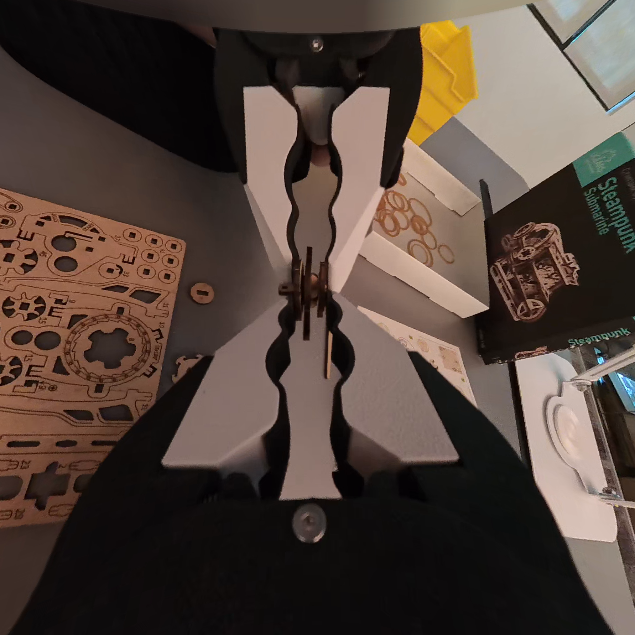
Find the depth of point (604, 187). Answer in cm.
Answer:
27.9 cm.
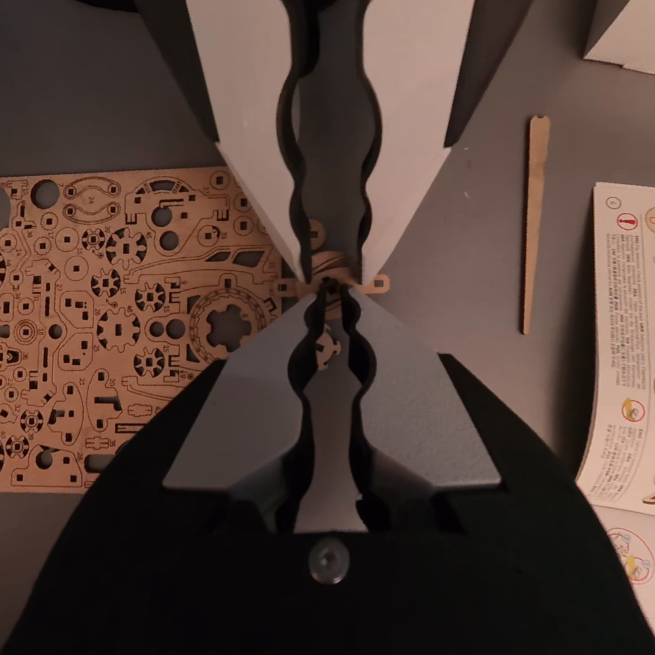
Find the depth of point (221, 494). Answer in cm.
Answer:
6.4 cm.
